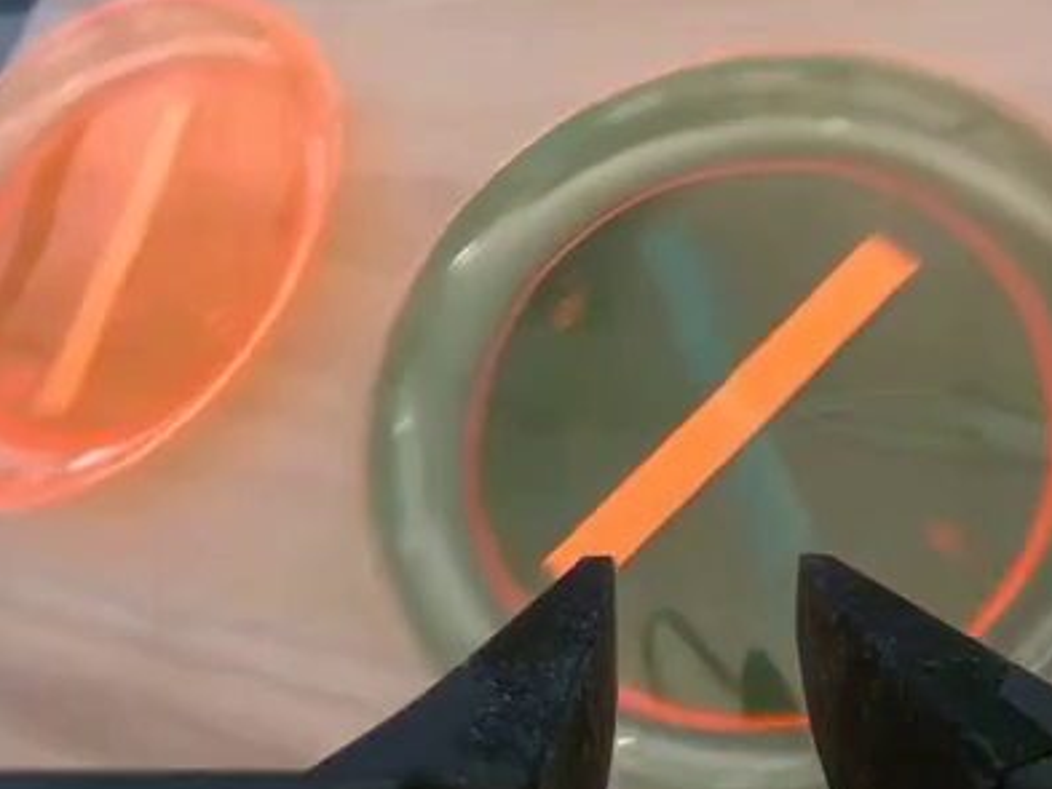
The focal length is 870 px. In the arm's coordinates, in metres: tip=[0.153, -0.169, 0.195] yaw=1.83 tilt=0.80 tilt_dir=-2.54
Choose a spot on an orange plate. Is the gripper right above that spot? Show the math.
Orange plate: at (100, 234)
Spot straight below the gripper: (794, 653)
Error right in the picture ≈ -0.191 m
Error up in the picture ≈ 0.124 m
Picture right, in the arm's axes = (cos(yaw), sin(yaw)) = (cos(1.83), sin(1.83)) = (-0.256, 0.967)
Picture up, in the arm's axes = (-sin(yaw), cos(yaw)) = (-0.967, -0.256)
Move = error right * picture right + error up * picture up = -0.191 * (-0.256, 0.967) + 0.124 * (-0.967, -0.256) = (-0.071, -0.216) m
New position = tip + move = (0.153, -0.169) + (-0.071, -0.216) = (0.082, -0.385) m
Distance to move = sqrt((-0.071)^2 + (-0.216)^2) = 0.227 m
Lined up (within 0.02 m)? 0.227 >= 0.02, so no
